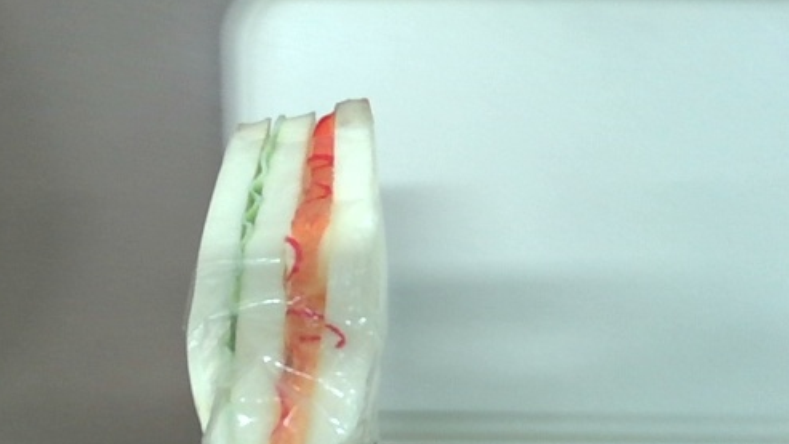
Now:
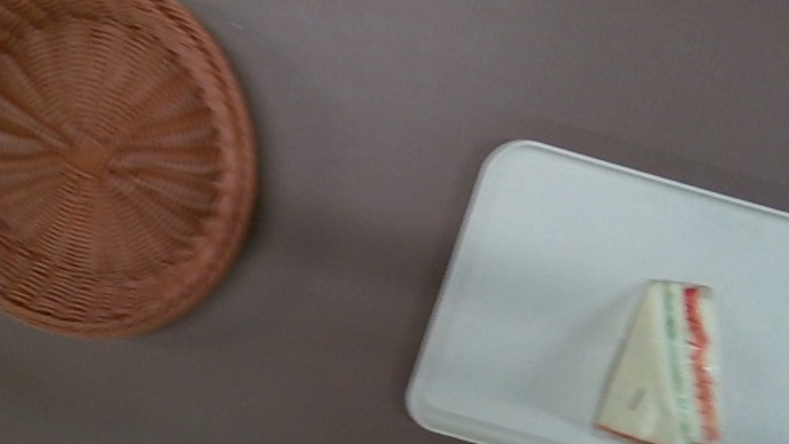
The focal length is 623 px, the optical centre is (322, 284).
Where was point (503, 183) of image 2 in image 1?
[265, 56]
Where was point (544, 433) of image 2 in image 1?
[449, 402]
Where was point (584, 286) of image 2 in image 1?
[430, 172]
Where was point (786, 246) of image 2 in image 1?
[692, 31]
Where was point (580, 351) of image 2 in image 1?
[457, 269]
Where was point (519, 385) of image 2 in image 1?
[389, 343]
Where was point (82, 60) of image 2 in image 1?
out of view
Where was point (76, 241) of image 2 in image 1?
out of view
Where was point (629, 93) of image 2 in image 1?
out of view
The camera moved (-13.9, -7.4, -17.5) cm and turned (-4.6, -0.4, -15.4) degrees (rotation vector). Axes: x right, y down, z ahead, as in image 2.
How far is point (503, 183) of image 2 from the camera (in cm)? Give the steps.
Match in image 1: (265, 56)
Lens distortion: small
With the camera's turn undone = (265, 56) rotated by (4.6, 0.4, 15.4) degrees = (339, -9)
Parallax in y = -9 - 183 = -192 px
Pixels from centre = -9 - 284 = -293 px
Depth = (focal length · move down - pixels from centre · move ahead) / parallax = (623 · (-7.4) - (-293) · (-17.5)) / (-192) = (-4610.2 - 5127.5) / (-192) = -9737.7 / (-192) = 50.7 cm
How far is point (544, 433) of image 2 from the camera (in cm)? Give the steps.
Match in image 1: (449, 402)
Lens distortion: small
With the camera's turn undone = (449, 402) rotated by (4.6, 0.4, 15.4) degrees = (423, 381)
Parallax in x = 423 - 544 = -121 px
Pixels from centre = 423 - 322 = 101 px
Depth = (focal length · move right - pixels from centre · move ahead) / parallax = (623 · (-13.9) - 101 · (-17.5)) / (-121) = (-8659.7 - (-1767.5)) / (-121) = -6892.2 / (-121) = 57.0 cm
